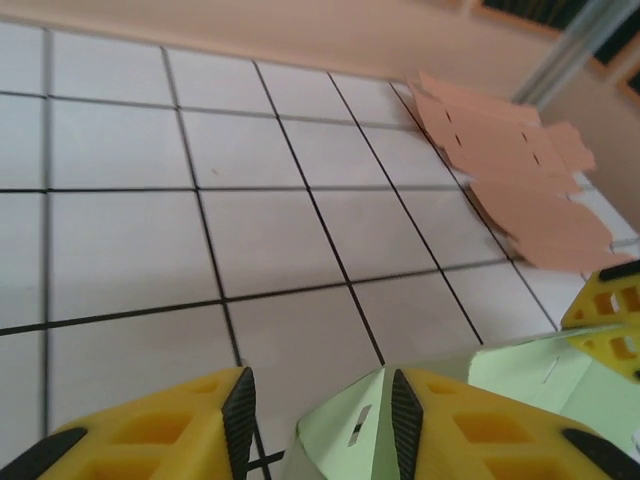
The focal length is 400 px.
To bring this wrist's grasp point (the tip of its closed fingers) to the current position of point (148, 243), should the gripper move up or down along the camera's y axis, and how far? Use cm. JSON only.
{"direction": "up", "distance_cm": 3.3}

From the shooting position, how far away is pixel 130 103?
13.49 inches

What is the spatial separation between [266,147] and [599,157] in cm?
56.4

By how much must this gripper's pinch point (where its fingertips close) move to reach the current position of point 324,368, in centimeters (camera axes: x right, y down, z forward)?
(0.3, 4.9, 16.8)

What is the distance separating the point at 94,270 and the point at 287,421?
0.150 m

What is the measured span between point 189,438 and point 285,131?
367 millimetres

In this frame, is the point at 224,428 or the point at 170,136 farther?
the point at 170,136

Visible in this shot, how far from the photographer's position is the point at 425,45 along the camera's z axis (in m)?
0.568

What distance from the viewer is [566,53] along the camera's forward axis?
656 millimetres

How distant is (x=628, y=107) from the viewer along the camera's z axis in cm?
60.3

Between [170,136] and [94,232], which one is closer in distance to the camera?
[94,232]

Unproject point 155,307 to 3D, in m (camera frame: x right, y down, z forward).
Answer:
(-0.101, 0.041, 0.245)

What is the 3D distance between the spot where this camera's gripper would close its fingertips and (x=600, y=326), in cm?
15.4

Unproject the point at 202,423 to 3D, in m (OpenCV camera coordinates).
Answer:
(-0.019, 0.030, 0.066)

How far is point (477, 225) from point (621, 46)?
0.459 metres

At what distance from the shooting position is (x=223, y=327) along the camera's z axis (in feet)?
0.831

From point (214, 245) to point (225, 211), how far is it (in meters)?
0.035

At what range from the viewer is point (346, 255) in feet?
1.079

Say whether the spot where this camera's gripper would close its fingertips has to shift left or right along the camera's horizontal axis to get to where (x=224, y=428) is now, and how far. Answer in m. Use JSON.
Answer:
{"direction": "left", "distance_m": 0.018}

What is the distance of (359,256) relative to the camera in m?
0.333

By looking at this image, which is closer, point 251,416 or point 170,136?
point 251,416

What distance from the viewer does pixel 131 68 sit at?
1.217 feet

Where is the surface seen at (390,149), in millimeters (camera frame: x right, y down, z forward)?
(82, -105, 449)

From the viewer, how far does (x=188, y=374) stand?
0.750 feet

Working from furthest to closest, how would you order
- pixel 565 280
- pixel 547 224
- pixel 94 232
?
pixel 547 224, pixel 565 280, pixel 94 232

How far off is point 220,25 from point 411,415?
1.577ft

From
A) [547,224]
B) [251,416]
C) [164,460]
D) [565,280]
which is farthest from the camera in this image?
[547,224]
